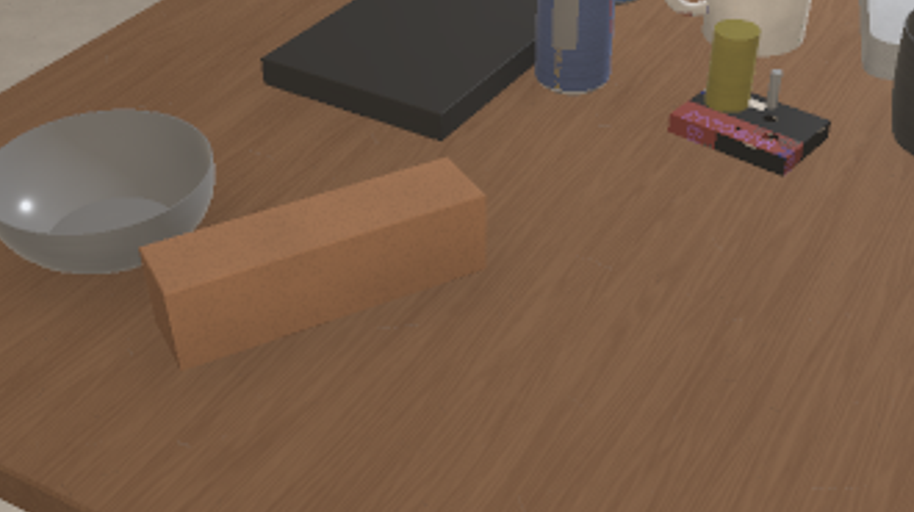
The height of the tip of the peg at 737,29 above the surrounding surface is 2.1 inches.
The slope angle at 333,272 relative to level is 90 deg.
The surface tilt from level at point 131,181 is 38 deg.
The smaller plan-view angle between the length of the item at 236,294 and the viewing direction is 63 deg.
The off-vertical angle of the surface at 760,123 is 87 deg.
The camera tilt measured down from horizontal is 37 deg.
